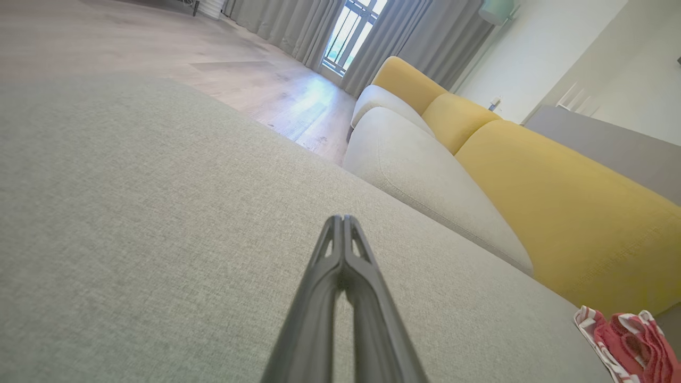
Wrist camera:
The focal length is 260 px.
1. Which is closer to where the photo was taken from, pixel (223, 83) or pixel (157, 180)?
pixel (157, 180)
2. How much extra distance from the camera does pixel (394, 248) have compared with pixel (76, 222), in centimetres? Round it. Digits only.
14
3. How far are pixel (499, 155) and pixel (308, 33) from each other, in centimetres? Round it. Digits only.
294
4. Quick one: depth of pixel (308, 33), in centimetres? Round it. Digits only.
318
